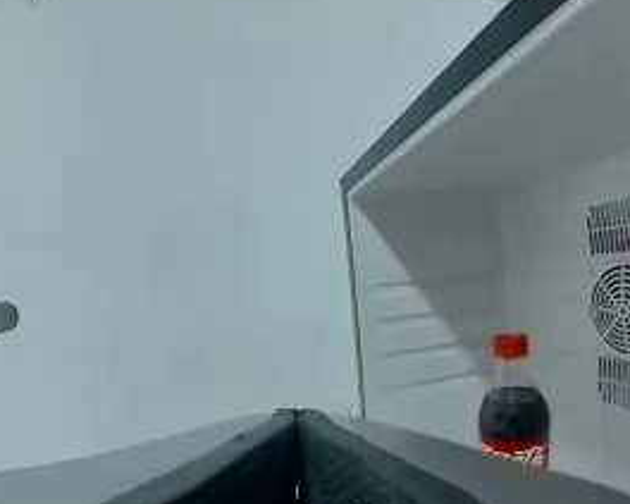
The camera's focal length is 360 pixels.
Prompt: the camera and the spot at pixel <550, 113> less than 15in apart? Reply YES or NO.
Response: YES

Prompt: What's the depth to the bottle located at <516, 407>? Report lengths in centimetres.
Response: about 26.2cm

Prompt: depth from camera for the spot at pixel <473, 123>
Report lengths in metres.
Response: about 0.212m

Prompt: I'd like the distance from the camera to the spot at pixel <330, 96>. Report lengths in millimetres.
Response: about 983mm

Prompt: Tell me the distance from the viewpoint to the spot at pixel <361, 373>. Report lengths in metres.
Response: about 0.418m

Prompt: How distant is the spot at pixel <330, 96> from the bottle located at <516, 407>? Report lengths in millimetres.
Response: about 927mm

